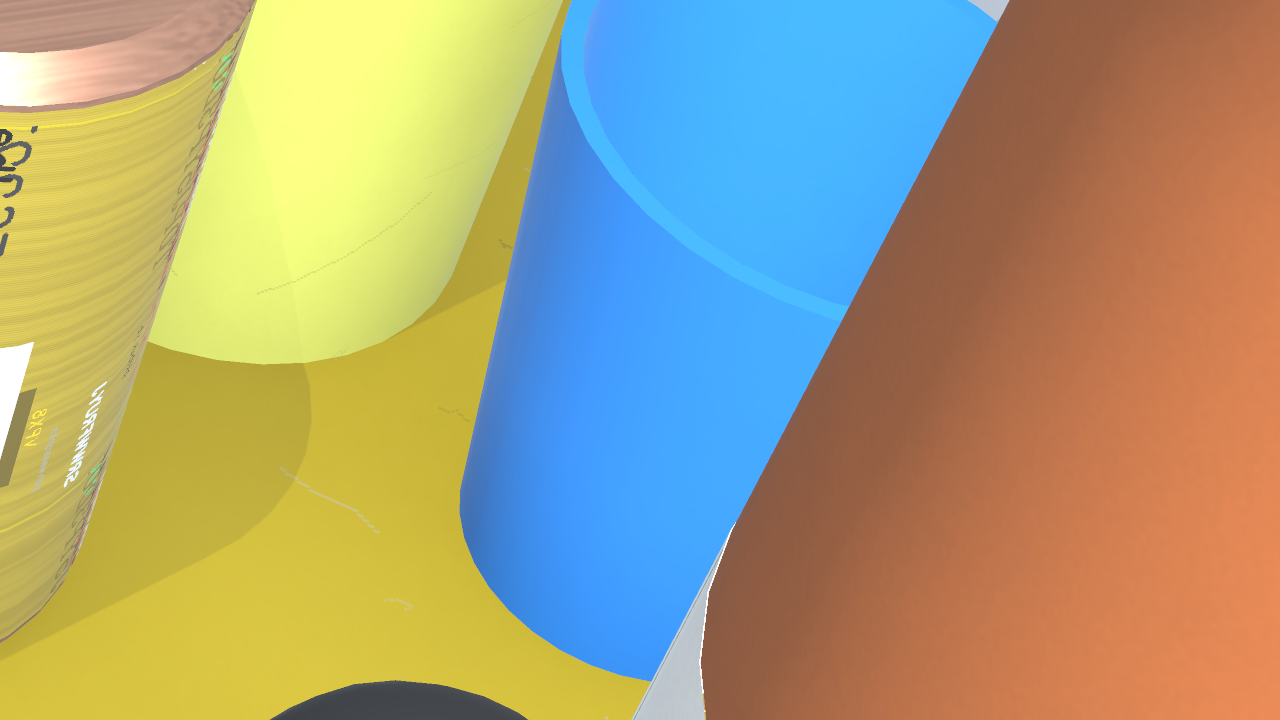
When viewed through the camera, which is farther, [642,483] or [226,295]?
[226,295]

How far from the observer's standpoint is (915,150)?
0.475 meters

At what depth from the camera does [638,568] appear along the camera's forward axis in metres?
0.456

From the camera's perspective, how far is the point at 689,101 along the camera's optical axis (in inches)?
18.68

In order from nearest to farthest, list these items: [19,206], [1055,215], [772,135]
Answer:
[1055,215] < [19,206] < [772,135]

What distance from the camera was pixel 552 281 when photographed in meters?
0.437

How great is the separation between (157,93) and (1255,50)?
0.628ft

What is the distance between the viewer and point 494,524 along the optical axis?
47.2 cm

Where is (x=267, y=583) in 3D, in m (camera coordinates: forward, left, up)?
(0.467, 0.052, -0.031)

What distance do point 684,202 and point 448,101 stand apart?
0.040m

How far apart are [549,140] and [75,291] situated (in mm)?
72

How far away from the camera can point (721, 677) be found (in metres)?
0.263

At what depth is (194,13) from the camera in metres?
0.374

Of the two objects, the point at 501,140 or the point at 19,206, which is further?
the point at 501,140

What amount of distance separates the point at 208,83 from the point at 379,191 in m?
0.095

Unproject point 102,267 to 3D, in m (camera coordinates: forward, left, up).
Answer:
(0.390, 0.062, 0.011)

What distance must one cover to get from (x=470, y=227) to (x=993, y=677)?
0.291m

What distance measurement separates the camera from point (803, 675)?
9.79 inches

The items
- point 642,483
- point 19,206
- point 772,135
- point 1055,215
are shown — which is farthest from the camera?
point 772,135

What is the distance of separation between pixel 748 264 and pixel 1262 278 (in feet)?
0.962

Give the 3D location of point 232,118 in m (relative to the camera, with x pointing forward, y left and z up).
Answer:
(0.460, 0.056, 0.033)

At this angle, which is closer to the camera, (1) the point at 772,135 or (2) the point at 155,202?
(2) the point at 155,202

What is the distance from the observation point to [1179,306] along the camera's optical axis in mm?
207
